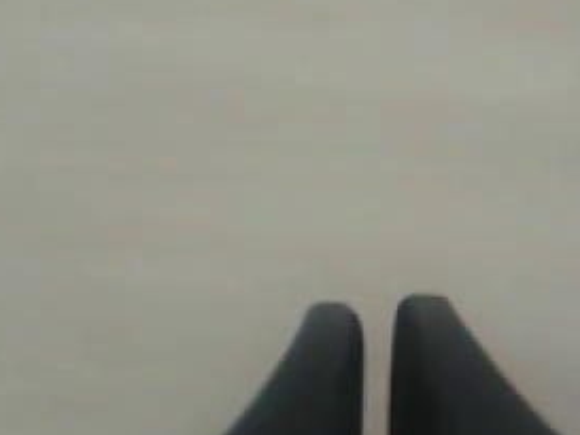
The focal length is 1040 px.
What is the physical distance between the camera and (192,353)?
38.2 centimetres

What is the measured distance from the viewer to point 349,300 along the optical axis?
0.401m

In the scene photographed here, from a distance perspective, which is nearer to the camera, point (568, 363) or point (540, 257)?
point (568, 363)

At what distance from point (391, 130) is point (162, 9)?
182mm

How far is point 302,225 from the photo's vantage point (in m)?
0.438

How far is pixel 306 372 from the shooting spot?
98mm

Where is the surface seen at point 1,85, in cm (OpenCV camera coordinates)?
(-14.4, -6.7, 53.7)

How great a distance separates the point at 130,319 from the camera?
39.7 cm

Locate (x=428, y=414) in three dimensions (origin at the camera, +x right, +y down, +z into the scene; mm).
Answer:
(12, 17, 90)

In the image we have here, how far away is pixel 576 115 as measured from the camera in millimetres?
500

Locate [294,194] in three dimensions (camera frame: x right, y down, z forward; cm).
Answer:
(0.2, -1.0, 45.7)

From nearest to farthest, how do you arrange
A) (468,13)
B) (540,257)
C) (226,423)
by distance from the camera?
(226,423) → (540,257) → (468,13)

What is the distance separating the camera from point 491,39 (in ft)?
1.858

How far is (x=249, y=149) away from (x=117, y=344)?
13.2 centimetres

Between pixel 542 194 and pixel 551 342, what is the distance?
0.305 ft

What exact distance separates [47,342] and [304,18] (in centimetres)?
27.5

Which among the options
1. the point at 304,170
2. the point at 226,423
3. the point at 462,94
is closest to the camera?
the point at 226,423

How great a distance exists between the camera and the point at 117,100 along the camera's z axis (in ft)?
1.715

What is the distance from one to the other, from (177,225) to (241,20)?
192 millimetres

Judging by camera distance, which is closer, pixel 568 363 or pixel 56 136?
pixel 568 363

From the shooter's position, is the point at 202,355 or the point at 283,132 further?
the point at 283,132

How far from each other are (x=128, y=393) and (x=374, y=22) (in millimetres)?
295

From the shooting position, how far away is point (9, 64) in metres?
0.555
